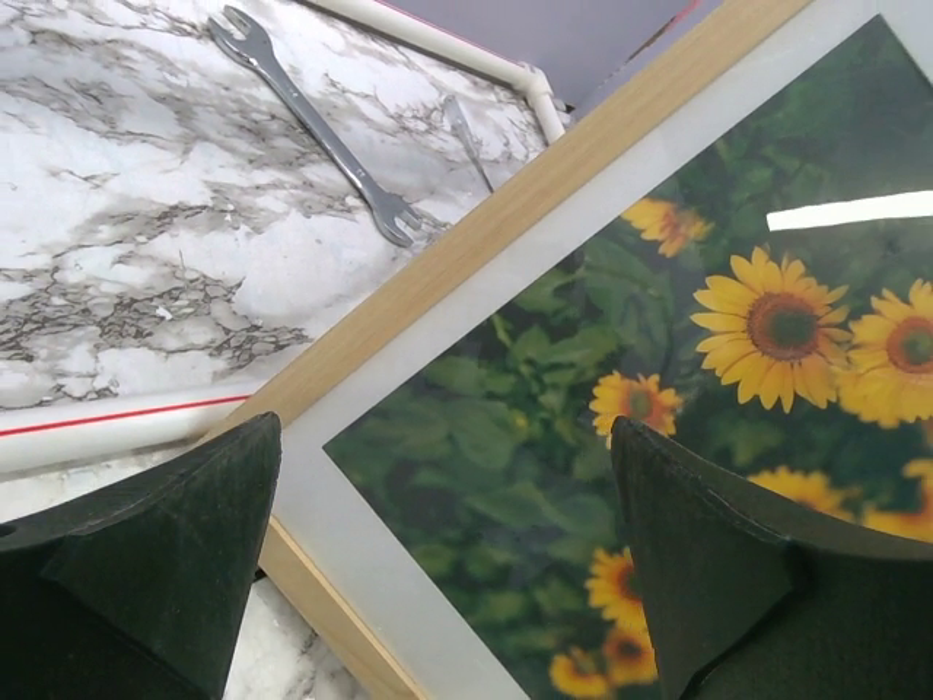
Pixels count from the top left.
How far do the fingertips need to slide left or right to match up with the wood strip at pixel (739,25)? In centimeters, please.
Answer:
The lateral offset of the wood strip at pixel (739,25) from the gripper fingertips is 11.2 cm to the right.
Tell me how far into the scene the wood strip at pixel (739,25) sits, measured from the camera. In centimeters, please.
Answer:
The distance from the camera to the wood strip at pixel (739,25) is 22.1 cm.
